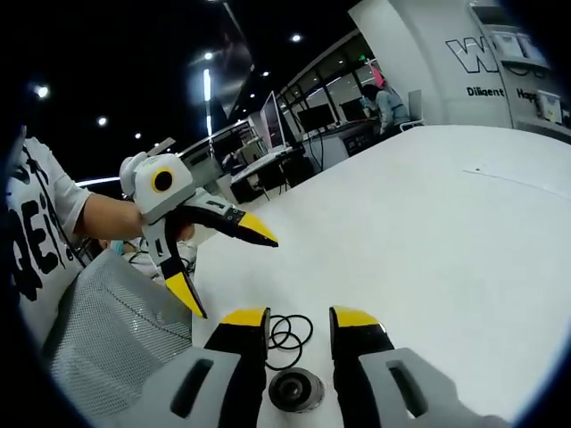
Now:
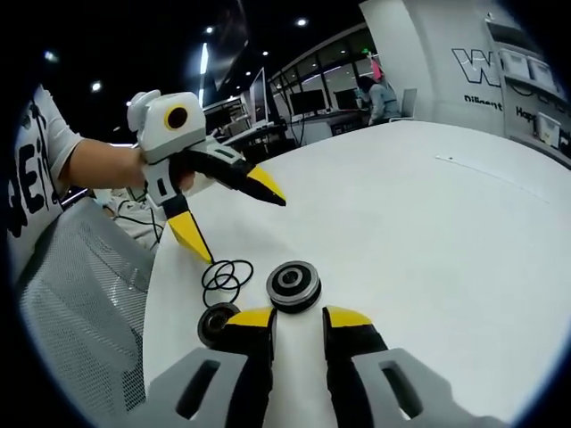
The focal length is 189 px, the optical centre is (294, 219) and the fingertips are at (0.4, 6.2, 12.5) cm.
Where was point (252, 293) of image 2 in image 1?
[316, 352]
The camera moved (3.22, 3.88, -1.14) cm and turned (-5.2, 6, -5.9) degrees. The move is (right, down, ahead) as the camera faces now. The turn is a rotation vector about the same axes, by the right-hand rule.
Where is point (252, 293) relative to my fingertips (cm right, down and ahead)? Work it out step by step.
Match in image 1: (316, 352)
Lens distortion: too large to triangulate
Depth by eye ≈ 15.9 cm
Right of the camera ≈ -3.8 cm
Down from the camera ≈ 6.8 cm
From the fingertips = (right, down, depth) − fingertips = (-3.8, 6.8, 15.9) − (0.4, 6.2, 12.5) = (-4.2, 0.6, 3.4) cm
Between the fingers? no
